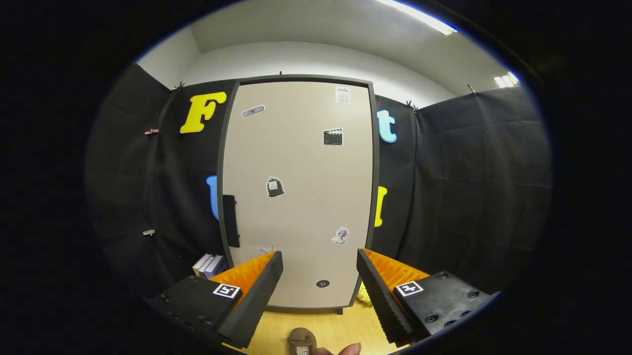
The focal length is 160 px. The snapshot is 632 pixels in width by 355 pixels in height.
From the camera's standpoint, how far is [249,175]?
333mm

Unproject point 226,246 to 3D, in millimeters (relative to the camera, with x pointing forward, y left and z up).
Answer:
(345, 243, -188)

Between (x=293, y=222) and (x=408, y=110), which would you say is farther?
(x=408, y=110)

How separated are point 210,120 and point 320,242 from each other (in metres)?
0.880

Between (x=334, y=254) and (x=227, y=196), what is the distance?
30.3 cm

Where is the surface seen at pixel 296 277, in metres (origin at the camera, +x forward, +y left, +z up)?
(0.368, 0.061, -0.291)

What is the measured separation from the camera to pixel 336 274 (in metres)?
0.376

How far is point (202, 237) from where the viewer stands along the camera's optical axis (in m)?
0.669

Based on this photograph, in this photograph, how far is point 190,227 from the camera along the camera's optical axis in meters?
0.653

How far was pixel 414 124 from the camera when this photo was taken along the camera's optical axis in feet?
2.853

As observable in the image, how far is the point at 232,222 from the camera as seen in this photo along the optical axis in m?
0.339

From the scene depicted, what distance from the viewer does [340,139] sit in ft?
1.111

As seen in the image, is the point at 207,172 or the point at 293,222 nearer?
the point at 293,222

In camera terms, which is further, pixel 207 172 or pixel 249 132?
pixel 207 172

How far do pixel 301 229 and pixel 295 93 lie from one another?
0.361 m

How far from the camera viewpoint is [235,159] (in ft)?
1.078

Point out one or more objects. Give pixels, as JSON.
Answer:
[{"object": "bright strip light", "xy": [419, 17]}]

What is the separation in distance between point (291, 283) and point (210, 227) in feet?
1.922
